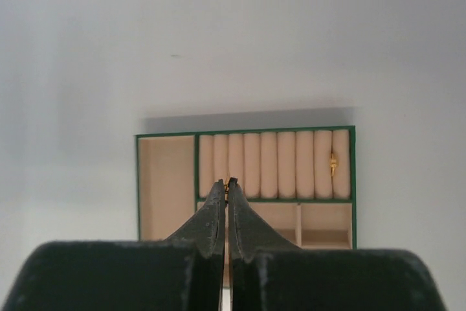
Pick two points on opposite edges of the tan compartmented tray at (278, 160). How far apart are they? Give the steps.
Real size: about 21.4 cm
Edge pixels: (138, 191), (355, 187)
Apparent size = sqrt((355 - 138)^2 + (191 - 187)^2) = 217 px
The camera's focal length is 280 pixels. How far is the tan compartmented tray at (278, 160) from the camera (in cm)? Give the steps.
Distance from the camera = focal length * real size / apparent size = 280 * 21.4 / 217 = 27.6 cm
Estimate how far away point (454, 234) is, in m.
0.245
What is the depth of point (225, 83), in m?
0.294
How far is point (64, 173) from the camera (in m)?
0.342
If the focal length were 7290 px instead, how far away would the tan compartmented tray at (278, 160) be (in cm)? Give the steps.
Distance from the camera = focal length * real size / apparent size = 7290 * 21.4 / 217 = 718.9 cm
